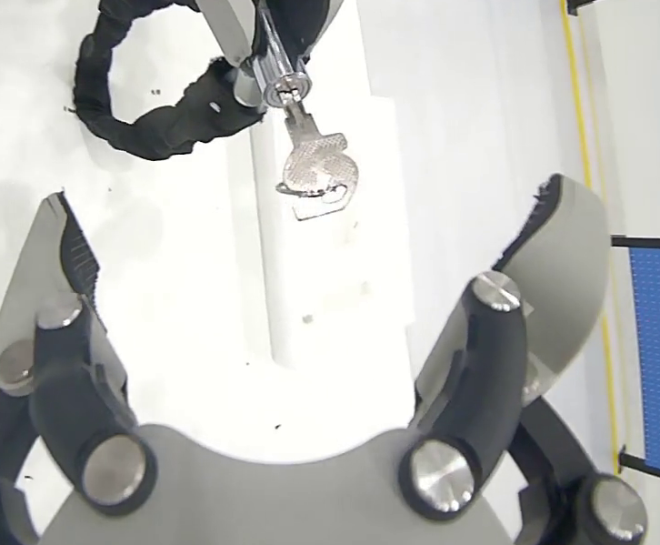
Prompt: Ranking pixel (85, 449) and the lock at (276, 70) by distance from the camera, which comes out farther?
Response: The lock at (276, 70).

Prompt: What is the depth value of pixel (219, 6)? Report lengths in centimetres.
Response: 13.5 cm.

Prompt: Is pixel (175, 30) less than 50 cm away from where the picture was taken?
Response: Yes.

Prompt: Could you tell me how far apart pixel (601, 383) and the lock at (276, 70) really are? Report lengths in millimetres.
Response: 3288 mm.

